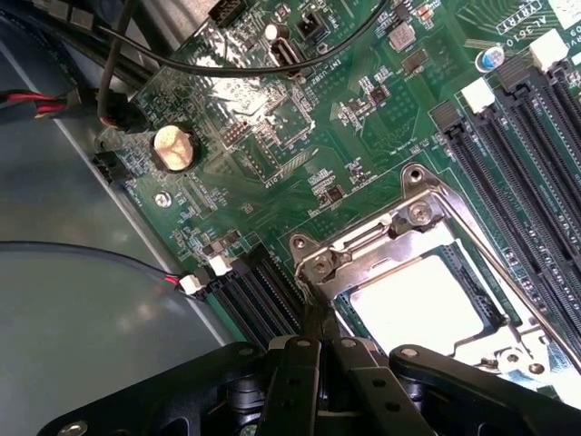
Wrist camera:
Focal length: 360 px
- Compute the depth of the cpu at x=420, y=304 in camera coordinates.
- 145 millimeters
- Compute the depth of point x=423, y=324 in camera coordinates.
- 147 millimeters
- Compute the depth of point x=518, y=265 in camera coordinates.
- 134 millimeters
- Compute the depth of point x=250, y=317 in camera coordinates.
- 177 millimeters
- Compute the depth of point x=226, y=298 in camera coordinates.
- 176 millimeters
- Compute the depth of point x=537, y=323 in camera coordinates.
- 139 millimeters
